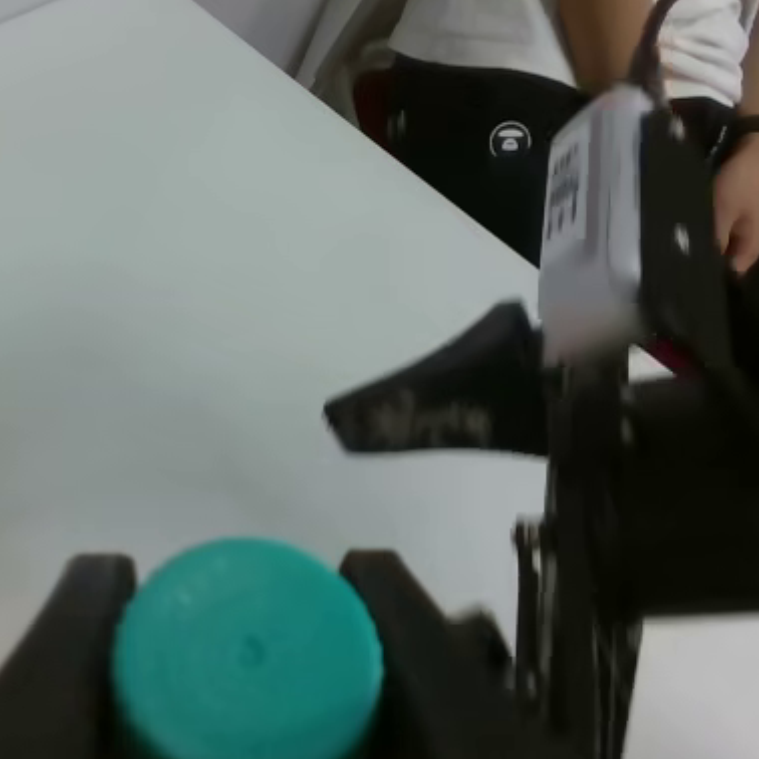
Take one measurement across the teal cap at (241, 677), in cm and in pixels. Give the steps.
True span ~ 2.1 cm
Edges: (113, 677), (380, 677)
Span in the image = 380 - 113 = 267 px
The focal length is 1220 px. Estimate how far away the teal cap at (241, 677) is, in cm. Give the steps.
Distance from the camera = focal length * true span / span in the image = 1220 * 2.1 / 267 = 9.6 cm
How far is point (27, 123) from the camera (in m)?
0.60
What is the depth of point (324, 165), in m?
0.65
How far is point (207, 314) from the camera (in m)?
0.56
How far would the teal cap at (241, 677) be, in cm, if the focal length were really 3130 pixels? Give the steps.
Distance from the camera = focal length * true span / span in the image = 3130 * 2.1 / 267 = 24.6 cm
